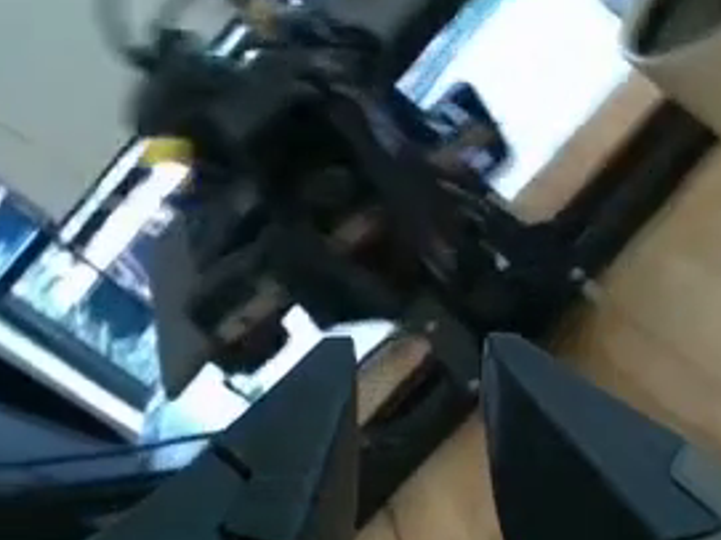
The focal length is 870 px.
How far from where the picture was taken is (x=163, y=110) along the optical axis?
450 mm

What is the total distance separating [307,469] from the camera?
0.07 metres

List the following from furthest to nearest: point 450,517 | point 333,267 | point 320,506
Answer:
point 450,517 → point 333,267 → point 320,506

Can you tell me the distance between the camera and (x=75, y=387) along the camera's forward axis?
330.5 cm

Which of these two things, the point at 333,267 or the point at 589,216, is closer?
the point at 333,267

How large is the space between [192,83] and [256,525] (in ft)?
1.35

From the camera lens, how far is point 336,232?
1.431 ft

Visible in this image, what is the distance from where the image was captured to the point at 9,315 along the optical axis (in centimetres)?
323.7

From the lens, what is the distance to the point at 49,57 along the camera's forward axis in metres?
2.97

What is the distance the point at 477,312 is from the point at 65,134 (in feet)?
9.02

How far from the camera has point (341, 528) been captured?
0.280ft

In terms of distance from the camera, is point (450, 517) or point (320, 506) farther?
point (450, 517)

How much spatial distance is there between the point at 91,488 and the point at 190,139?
0.33 m

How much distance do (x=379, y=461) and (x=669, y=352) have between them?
0.800ft

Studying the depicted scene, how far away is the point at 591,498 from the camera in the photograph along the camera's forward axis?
0.07m

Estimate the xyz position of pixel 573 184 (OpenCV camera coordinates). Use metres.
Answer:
(0.171, -0.069, 0.695)

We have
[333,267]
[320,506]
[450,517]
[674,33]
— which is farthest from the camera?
[450,517]

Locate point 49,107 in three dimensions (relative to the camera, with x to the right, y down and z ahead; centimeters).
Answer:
(-112.2, -58.5, 303.4)

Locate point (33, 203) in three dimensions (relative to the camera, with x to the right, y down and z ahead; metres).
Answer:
(-1.217, -0.248, 3.148)

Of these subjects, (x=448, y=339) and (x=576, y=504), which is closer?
(x=576, y=504)

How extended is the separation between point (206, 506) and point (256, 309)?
1.209 ft

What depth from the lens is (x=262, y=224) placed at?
439 millimetres

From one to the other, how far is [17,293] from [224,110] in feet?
10.02
